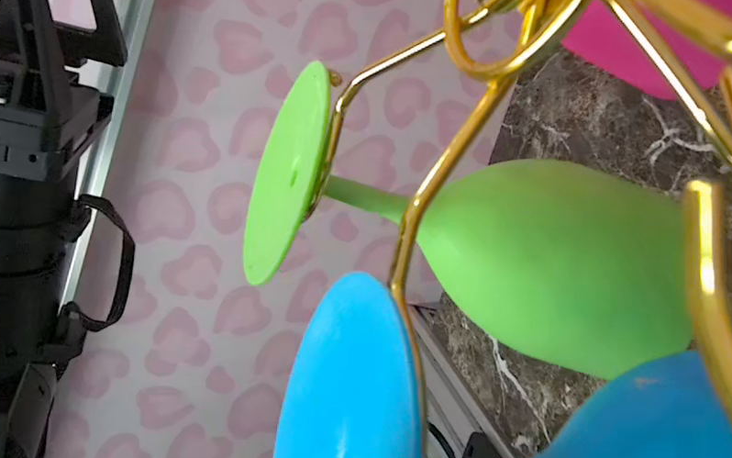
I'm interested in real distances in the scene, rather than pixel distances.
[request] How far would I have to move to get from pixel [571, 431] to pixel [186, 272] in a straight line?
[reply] Going straight from pixel [571, 431] to pixel [186, 272] covers 60.7 cm.
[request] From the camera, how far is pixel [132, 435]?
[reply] In this image, the depth of pixel [132, 435] is roughly 75.8 cm.
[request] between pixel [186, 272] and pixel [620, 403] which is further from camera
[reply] Measured from the camera, the farther of pixel [186, 272] and pixel [620, 403] is pixel [186, 272].
